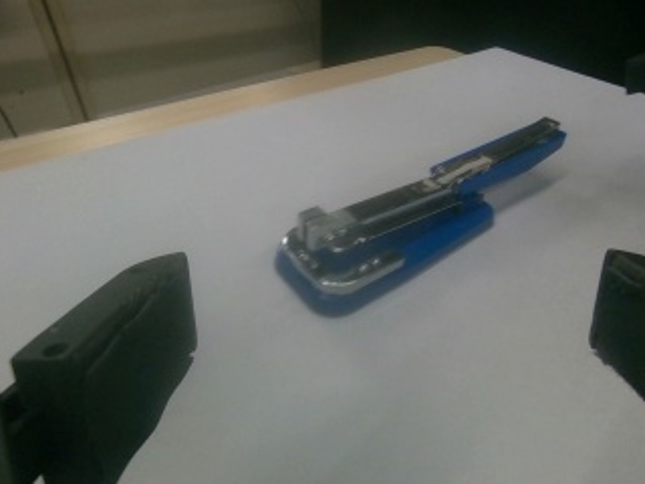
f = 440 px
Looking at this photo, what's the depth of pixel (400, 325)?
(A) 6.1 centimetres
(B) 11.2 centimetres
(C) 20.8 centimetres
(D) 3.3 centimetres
C
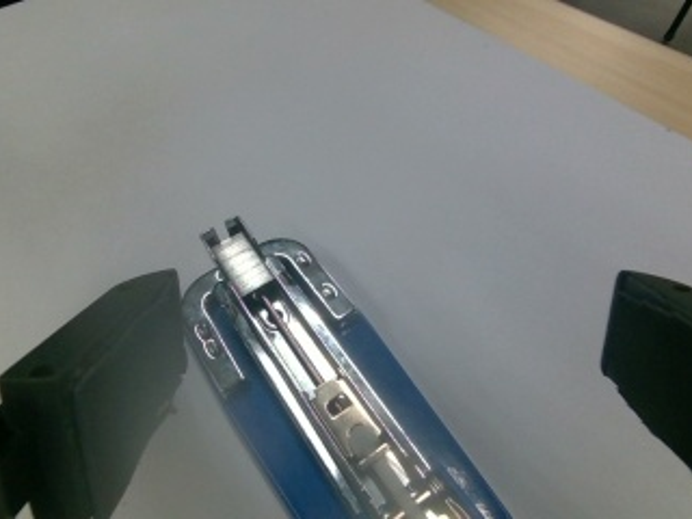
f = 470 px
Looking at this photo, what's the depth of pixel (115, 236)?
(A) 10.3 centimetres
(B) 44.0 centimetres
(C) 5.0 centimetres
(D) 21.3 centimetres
D
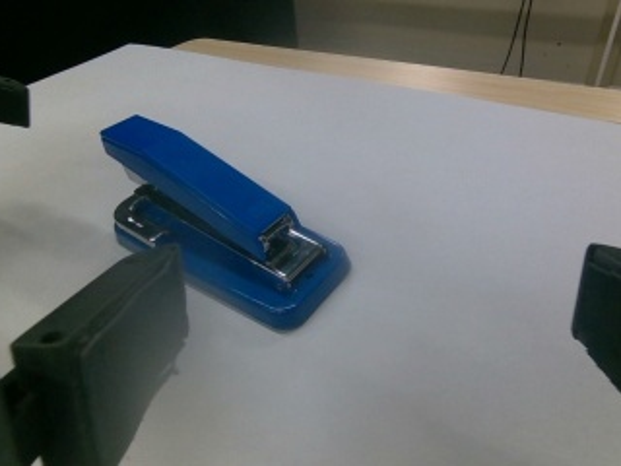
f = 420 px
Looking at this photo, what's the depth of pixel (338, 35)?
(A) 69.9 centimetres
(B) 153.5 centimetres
B
